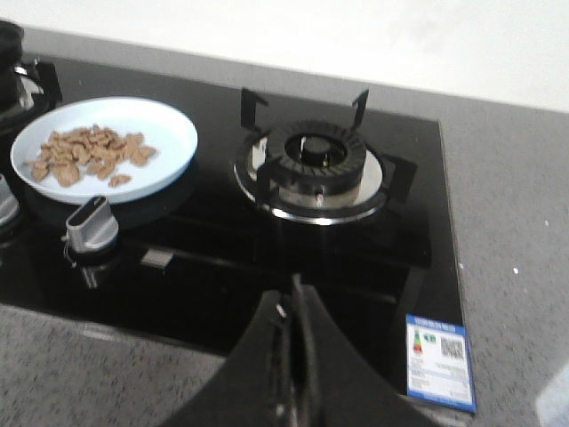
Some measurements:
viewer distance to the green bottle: No green bottle visible
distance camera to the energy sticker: 32.4 centimeters
